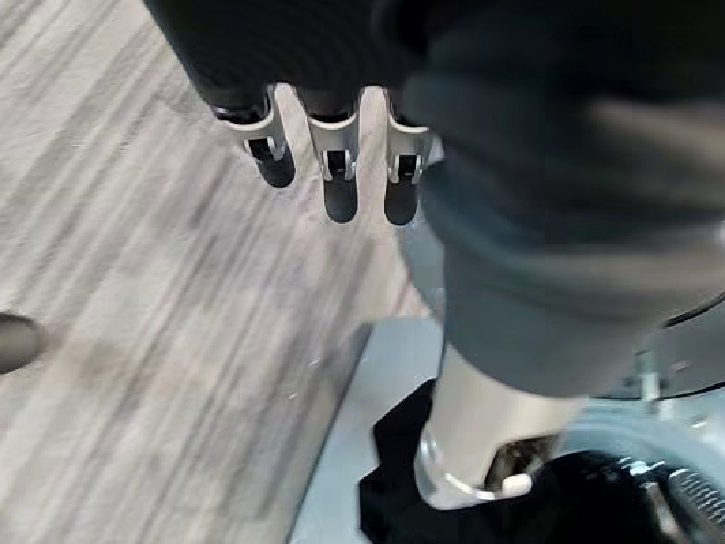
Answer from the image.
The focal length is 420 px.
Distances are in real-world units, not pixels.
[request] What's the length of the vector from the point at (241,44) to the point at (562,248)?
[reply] 0.059 m
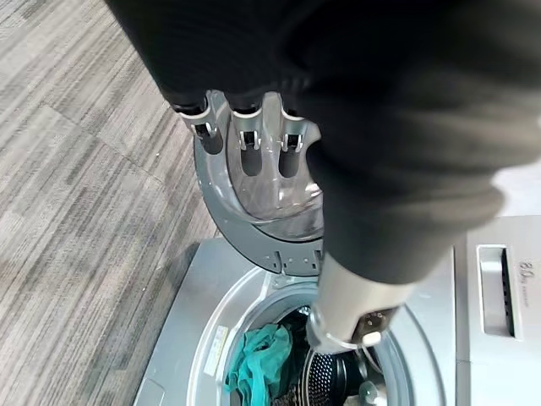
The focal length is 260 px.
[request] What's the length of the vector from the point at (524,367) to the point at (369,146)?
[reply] 0.397 m
